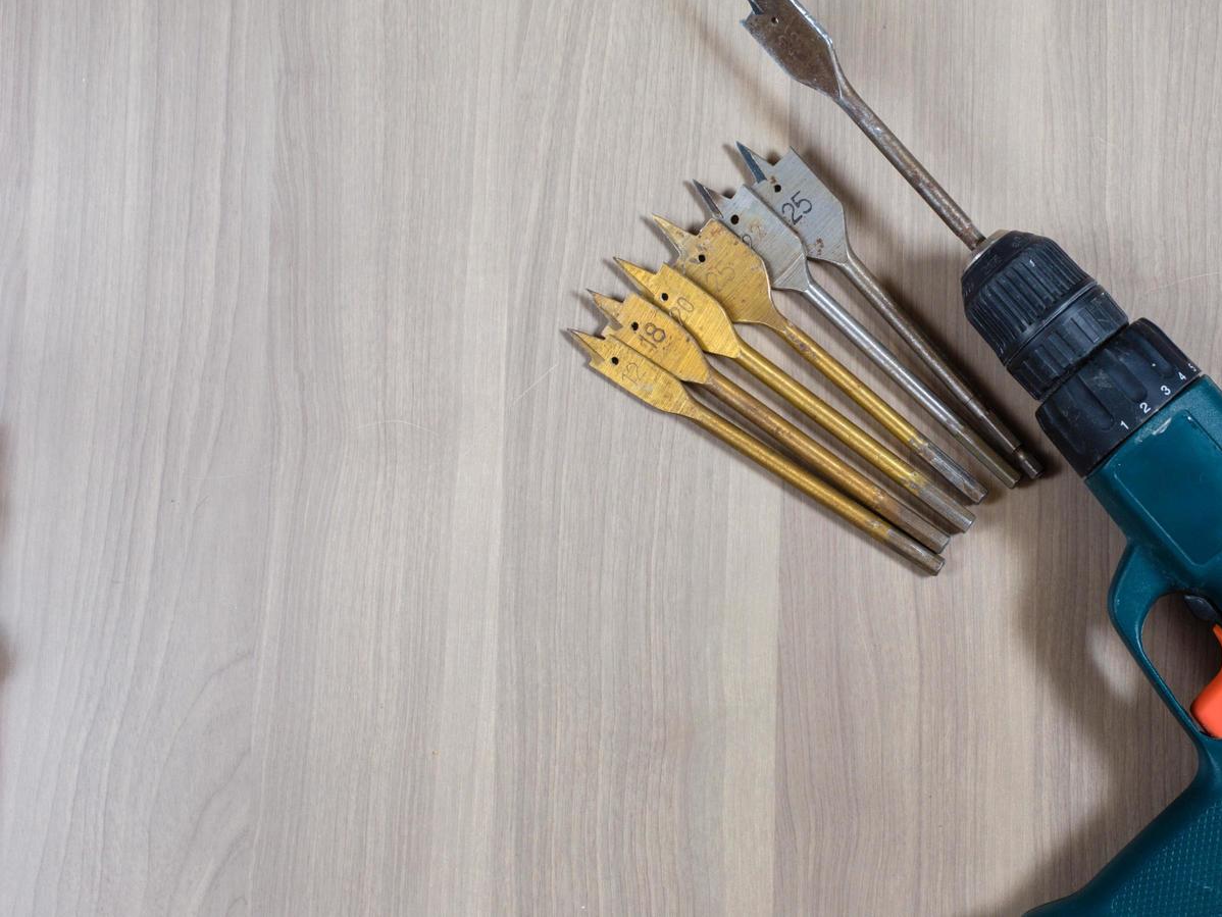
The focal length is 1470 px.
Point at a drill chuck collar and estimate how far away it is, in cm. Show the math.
Pixel: (1071, 345)
Endpoints: (981, 246), (1139, 422)
Span in the image = √((1139 − 981)² + (422 − 246)²) = 237 px
True span ≈ 7.5 cm
Distance = focal length × true span / span in the image = 1470 × 7.5 / 237 = 46.5 cm
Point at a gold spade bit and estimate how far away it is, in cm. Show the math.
Pixel: (737, 440)
Endpoints: (570, 332), (938, 568)
Span in the image = √((938 − 570)² + (568 − 332)²) = 437 px
True span ≈ 15.2 cm
Distance = focal length × true span / span in the image = 1470 × 15.2 / 437 = 51.1 cm
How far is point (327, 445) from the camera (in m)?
0.53
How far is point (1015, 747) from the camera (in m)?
0.52
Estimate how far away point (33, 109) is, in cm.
54.2
